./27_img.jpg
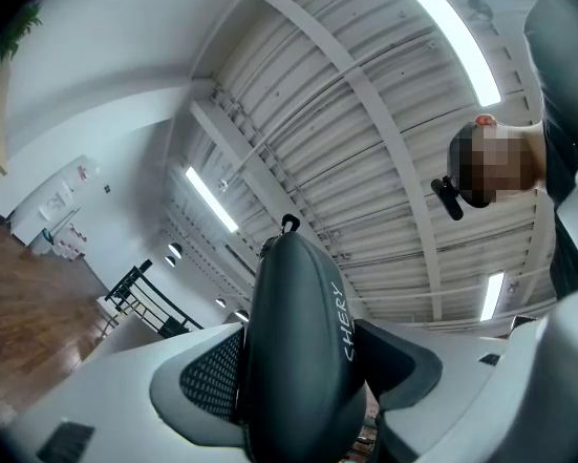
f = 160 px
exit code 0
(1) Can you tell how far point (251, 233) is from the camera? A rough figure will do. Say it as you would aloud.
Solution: Three hundred fifty-eight centimetres.
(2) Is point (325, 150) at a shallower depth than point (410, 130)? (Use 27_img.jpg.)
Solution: Nope.
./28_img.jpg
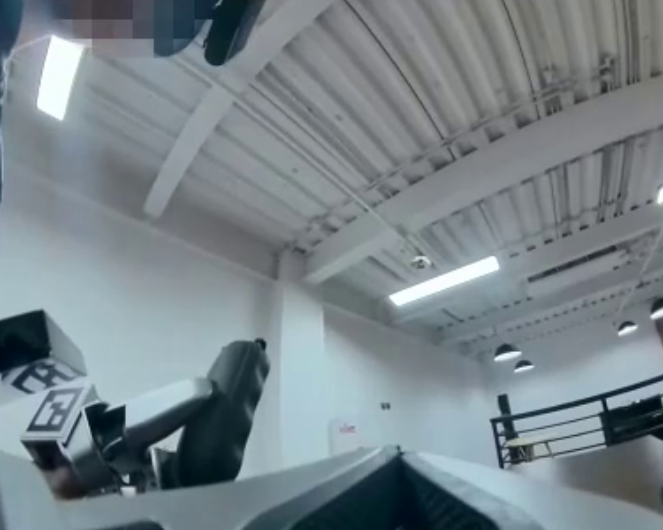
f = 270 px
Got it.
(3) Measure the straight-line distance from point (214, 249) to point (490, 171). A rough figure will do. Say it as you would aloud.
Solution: Two hundred fifty-seven centimetres.
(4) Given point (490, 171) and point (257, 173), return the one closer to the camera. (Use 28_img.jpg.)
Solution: Point (490, 171).
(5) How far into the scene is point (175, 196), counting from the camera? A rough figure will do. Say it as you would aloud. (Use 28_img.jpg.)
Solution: Two hundred fifty-four centimetres.
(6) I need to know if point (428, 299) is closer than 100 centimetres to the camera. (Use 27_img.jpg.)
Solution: Nope.
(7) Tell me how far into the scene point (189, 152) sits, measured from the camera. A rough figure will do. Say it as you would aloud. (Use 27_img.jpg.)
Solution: Two hundred eighty-nine centimetres.
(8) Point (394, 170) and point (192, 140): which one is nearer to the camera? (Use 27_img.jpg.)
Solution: Point (394, 170).
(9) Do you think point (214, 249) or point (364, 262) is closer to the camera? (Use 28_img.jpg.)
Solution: Point (214, 249).
